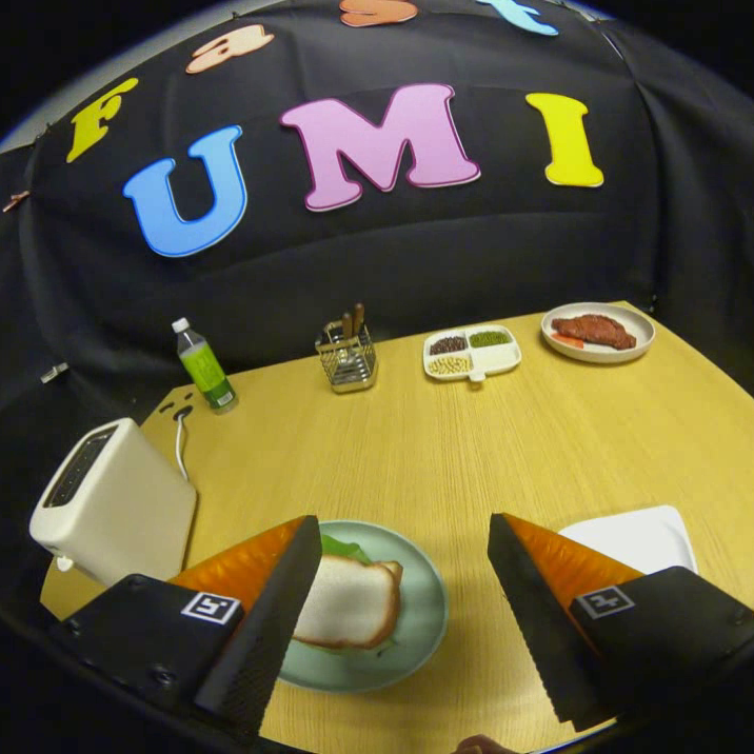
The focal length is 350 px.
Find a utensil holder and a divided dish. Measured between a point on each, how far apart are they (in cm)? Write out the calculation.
Utensil holder: pixel (346, 357), depth: about 55.2 cm
Divided dish: pixel (472, 354), depth: about 53.0 cm
Gap in the image plane: about 19.9 cm
Depth gap = 55.2 - 53.0 = 2.2 cm
Distance = sqrt(gap in the image plane^2 + depth gap^2) = sqrt(19.9^2 + 2.2^2) = 20.0 cm
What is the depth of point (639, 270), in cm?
65.1
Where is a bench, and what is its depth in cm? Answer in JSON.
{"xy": [460, 448], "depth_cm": 39.3}
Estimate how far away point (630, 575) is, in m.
0.077
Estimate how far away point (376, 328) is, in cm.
73.7
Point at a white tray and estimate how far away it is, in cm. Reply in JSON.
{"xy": [636, 538], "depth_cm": 21.9}
